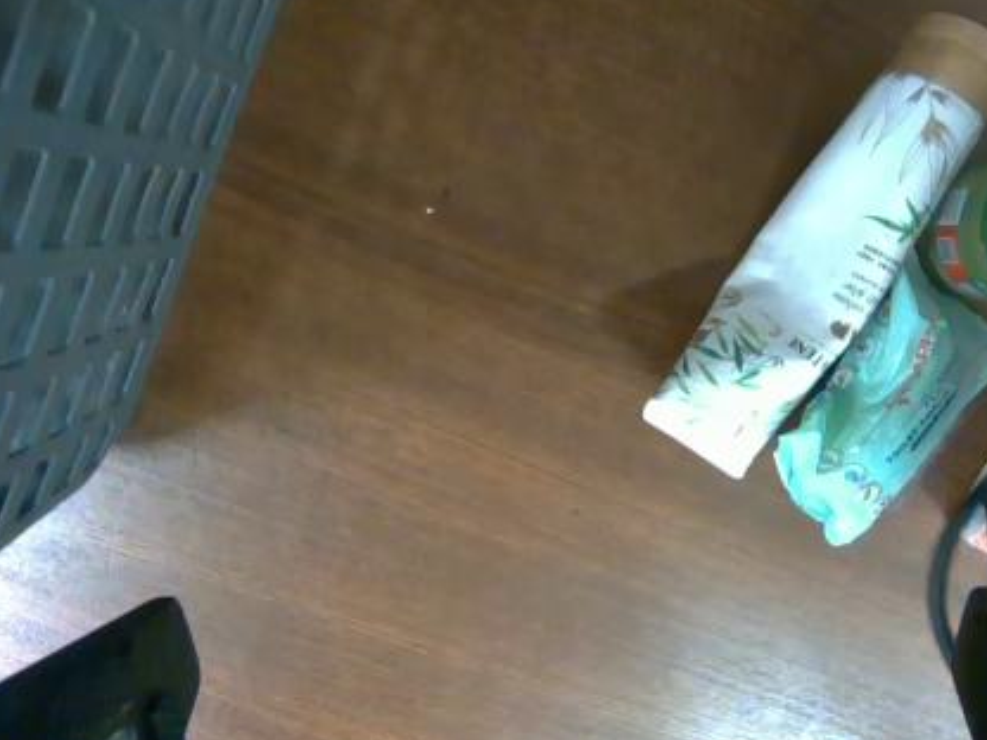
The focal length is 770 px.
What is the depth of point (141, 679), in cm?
8.3
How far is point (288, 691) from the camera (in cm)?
38.5
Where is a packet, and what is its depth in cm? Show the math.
Position in the image: (924, 359)
Endpoints: (800, 504), (963, 303)
Size in the image = sqrt((963 - 800)^2 + (504 - 303)^2) = 259 px
Physical size: about 11.8 cm
Distance from the camera = focal length * physical size / size in the image = 770 * 11.8 / 259 = 35.1 cm
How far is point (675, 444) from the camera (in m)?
0.373
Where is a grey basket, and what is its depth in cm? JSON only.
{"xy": [39, 58], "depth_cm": 17.6}
